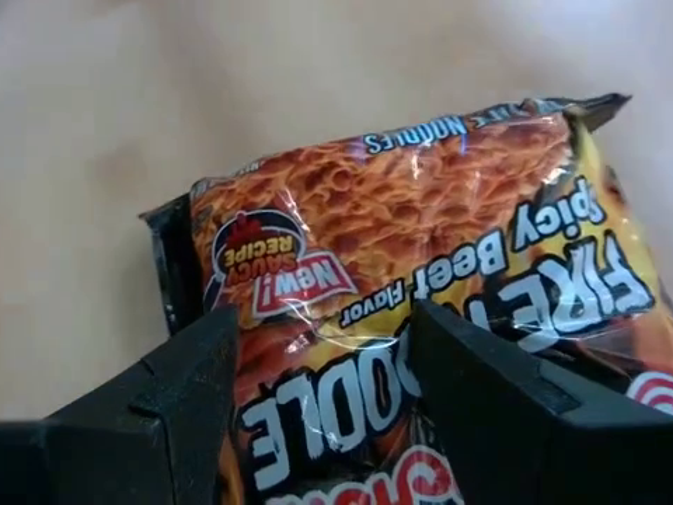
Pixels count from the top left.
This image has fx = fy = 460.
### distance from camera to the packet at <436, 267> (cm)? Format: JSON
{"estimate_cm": 10.5}

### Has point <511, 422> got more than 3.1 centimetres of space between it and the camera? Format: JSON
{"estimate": true}

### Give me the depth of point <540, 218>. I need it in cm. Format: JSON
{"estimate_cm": 10.7}

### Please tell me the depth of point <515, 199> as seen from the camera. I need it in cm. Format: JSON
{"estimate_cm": 10.8}

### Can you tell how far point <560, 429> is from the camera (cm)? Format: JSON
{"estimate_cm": 6.3}

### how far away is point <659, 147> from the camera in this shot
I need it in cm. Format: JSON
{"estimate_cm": 14.1}

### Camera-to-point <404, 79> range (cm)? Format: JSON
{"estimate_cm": 14.7}

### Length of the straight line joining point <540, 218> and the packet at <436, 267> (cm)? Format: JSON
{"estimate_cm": 2.6}

